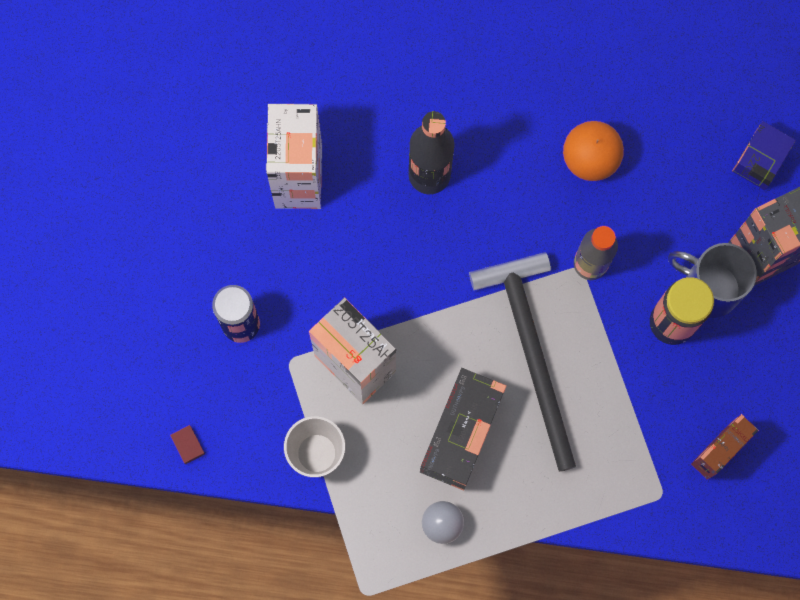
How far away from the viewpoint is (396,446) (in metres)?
2.30

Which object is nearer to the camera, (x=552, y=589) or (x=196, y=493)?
(x=196, y=493)

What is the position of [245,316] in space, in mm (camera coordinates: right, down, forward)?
(-202, 22, 2206)

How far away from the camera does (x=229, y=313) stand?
2.21m

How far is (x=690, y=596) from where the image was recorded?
2.85 m

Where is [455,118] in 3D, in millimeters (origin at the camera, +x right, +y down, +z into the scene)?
(79, -259, 2406)

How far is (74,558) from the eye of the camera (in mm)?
2860

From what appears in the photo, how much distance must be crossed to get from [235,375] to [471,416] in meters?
0.34

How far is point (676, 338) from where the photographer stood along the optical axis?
2.29 meters

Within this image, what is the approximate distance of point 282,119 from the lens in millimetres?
2218

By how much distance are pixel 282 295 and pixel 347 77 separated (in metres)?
0.33

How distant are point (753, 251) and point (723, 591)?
81.5cm

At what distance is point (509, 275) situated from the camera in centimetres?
232.9

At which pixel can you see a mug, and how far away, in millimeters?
(721, 274), 2355 millimeters

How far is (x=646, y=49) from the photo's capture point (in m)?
2.43

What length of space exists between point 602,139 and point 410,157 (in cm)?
26.9

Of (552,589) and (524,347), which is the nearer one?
(524,347)

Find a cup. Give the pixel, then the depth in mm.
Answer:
(314, 446), 2297 mm
